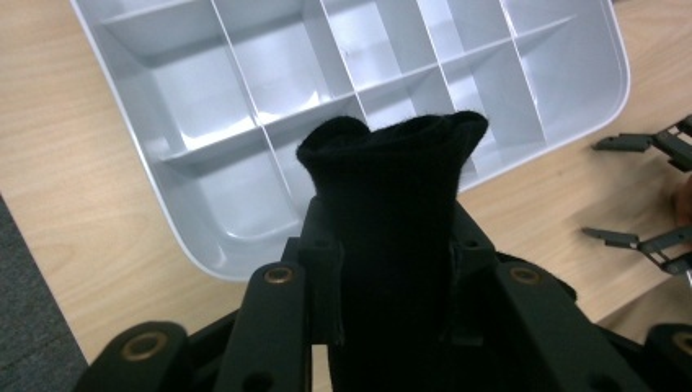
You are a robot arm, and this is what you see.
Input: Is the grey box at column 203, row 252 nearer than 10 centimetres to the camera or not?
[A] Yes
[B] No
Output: [B] No
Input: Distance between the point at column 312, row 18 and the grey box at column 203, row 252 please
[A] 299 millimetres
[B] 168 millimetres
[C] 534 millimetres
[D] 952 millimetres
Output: [B] 168 millimetres
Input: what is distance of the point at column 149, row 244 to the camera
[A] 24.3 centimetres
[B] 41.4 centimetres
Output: [A] 24.3 centimetres
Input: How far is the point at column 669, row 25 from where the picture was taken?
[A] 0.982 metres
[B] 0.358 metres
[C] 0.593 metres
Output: [B] 0.358 metres
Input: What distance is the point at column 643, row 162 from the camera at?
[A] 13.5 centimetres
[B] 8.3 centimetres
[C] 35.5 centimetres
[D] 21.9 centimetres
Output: [C] 35.5 centimetres
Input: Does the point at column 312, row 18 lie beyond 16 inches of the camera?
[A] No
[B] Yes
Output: [A] No
